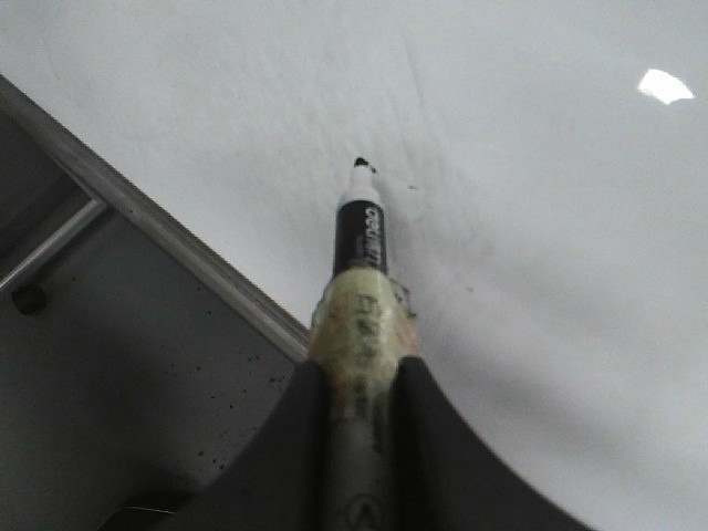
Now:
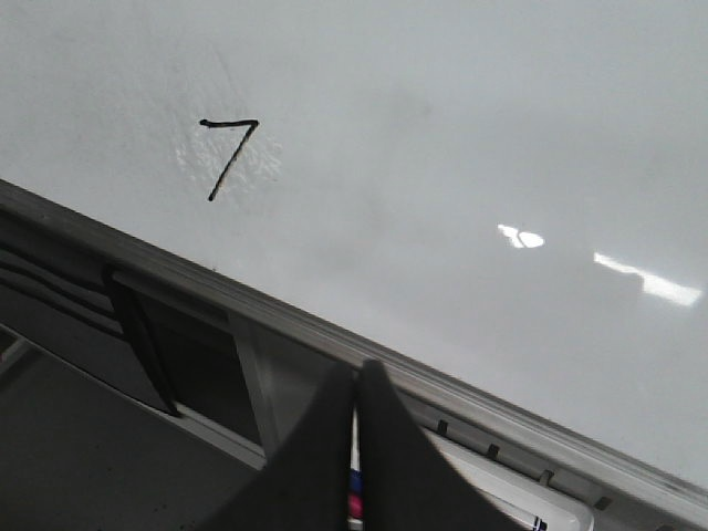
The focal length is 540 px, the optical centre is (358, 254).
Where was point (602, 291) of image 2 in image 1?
out of view
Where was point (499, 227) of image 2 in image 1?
out of view
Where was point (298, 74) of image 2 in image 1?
[558, 139]
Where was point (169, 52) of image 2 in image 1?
[325, 29]
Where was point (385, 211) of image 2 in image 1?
[660, 413]
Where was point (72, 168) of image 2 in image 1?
[170, 162]
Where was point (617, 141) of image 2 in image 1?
out of view
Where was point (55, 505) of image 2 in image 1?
[158, 338]
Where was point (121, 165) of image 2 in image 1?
[236, 181]
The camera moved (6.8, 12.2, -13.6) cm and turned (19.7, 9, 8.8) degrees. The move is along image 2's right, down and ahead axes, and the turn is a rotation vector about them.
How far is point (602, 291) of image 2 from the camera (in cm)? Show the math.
Same point in image 1: out of view, so can't triangulate
Depth by eye: about 26.6 cm
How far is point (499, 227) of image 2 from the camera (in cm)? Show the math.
Same point in image 1: out of view, so can't triangulate
Depth by eye: about 28.1 cm
